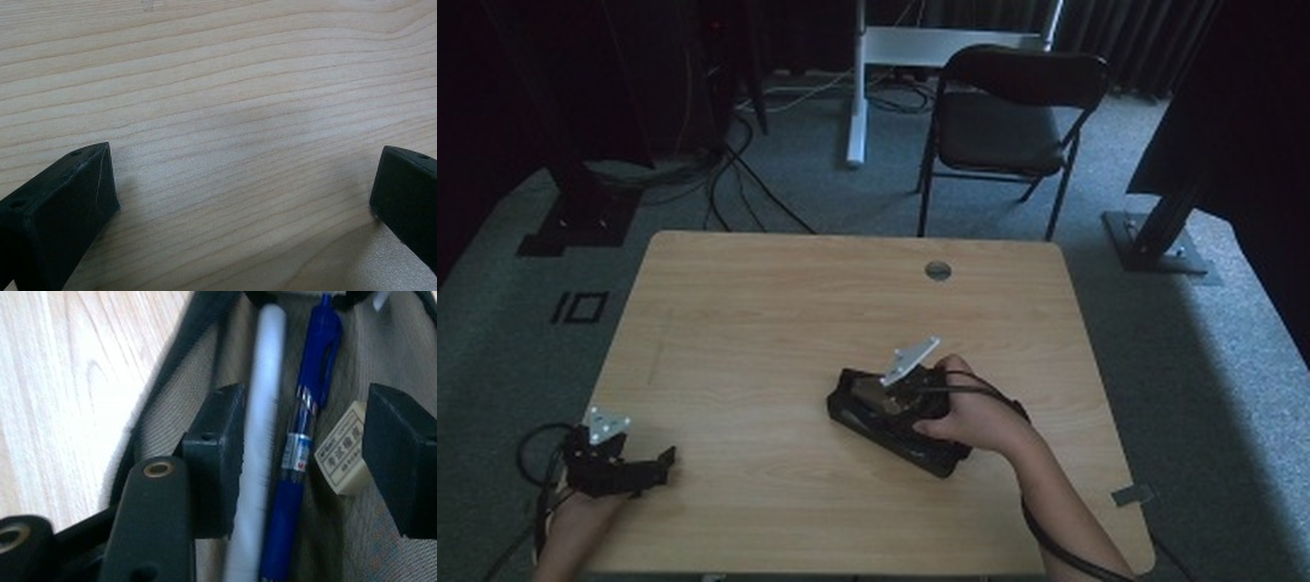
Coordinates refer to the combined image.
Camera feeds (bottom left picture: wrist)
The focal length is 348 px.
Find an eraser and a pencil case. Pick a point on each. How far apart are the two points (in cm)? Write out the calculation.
Eraser: pixel (341, 447), depth ≈ 14.4 cm
Pencil case: pixel (188, 350), depth ≈ 9.5 cm
Gap in the image plane ≈ 6.2 cm
Depth gap = 14.4 − 9.5 = 4.9 cm
Total distance = √(gap in the image plane² + depth gap²) = √(6.2² + 4.9²) = 7.9 cm
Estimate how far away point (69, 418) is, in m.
0.161
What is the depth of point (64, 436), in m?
0.159
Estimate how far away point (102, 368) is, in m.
0.168
